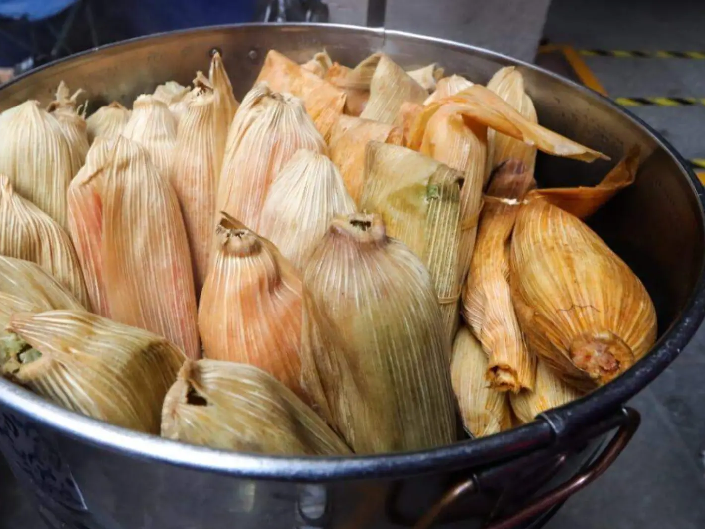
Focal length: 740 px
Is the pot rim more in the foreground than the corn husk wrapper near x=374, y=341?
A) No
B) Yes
B
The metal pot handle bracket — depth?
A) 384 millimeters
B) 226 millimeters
A
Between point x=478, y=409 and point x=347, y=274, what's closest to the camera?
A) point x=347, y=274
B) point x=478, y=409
A
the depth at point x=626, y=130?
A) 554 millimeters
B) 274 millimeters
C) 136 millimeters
A
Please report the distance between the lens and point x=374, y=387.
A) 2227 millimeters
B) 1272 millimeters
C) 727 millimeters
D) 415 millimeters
D
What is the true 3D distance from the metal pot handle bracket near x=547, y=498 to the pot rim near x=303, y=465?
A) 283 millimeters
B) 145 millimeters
B
